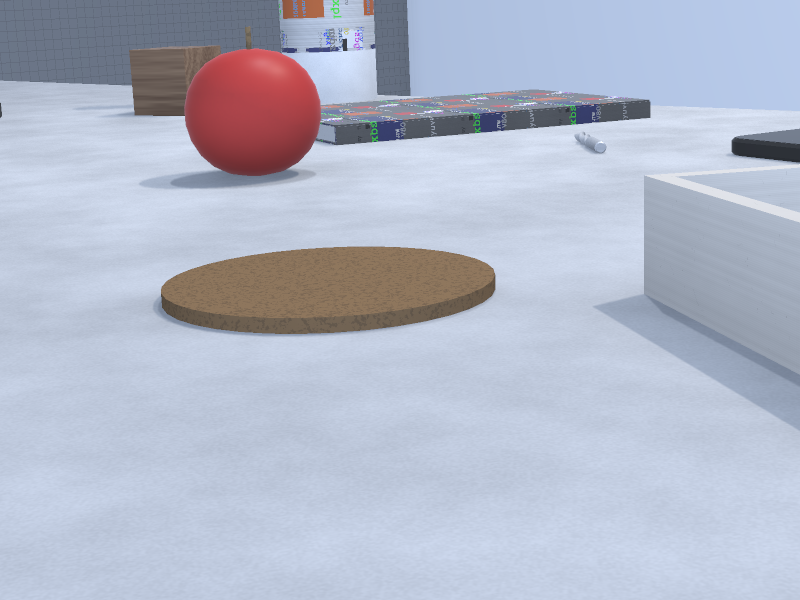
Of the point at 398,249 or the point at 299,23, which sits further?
the point at 299,23

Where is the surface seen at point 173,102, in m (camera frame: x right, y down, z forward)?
(-0.169, -0.147, 0.969)

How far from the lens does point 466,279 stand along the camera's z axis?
35.1 centimetres

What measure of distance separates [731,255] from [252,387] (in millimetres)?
111

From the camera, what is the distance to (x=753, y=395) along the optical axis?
0.837ft

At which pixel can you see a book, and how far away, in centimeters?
[470, 114], 76.0 centimeters

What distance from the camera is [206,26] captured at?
187.76 inches

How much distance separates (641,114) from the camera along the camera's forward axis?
31.77 inches

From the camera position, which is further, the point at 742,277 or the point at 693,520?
the point at 742,277

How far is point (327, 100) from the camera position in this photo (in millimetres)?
1030

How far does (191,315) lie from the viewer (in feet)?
1.08

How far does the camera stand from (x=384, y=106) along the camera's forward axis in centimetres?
83.9

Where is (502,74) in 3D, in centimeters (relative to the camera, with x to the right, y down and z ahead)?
(41.0, -90.2, 521.1)

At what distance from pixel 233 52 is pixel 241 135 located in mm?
43

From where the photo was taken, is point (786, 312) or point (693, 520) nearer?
point (693, 520)

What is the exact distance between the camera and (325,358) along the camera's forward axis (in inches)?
11.58

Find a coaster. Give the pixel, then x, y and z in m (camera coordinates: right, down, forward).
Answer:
[328, 290], at (-0.019, -0.003, 0.345)

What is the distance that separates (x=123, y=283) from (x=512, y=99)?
510 millimetres

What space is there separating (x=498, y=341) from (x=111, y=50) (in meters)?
4.40
